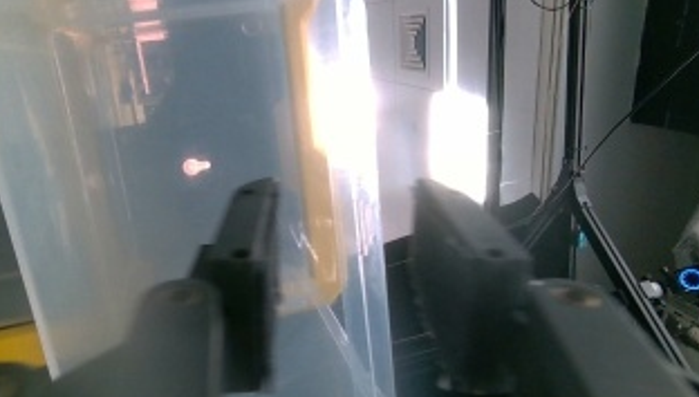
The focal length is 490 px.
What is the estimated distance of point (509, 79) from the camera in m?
1.959

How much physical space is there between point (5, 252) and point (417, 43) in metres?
2.883

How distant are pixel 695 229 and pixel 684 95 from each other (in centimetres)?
58.2

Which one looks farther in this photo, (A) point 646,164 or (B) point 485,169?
(A) point 646,164

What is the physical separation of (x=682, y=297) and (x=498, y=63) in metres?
0.933

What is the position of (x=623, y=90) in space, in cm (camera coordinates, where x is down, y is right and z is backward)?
(-48.1, 121.6, -226.4)

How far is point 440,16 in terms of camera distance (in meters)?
2.754

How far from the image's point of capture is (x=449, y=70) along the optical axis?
8.830 ft

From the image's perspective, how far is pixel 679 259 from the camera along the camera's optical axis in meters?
2.263

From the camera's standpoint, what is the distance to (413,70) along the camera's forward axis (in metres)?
2.926

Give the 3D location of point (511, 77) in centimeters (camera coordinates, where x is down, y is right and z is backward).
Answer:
(-47.9, 63.6, -197.0)

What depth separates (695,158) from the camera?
2260mm

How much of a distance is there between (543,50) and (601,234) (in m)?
0.899

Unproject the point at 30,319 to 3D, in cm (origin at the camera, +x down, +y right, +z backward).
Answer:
(5.2, -13.6, -19.7)

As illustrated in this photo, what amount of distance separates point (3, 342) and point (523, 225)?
58.22 inches

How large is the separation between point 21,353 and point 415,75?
289.8 cm

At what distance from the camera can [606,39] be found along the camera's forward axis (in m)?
2.151

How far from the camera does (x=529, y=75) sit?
2.010 meters

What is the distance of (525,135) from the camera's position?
2092mm
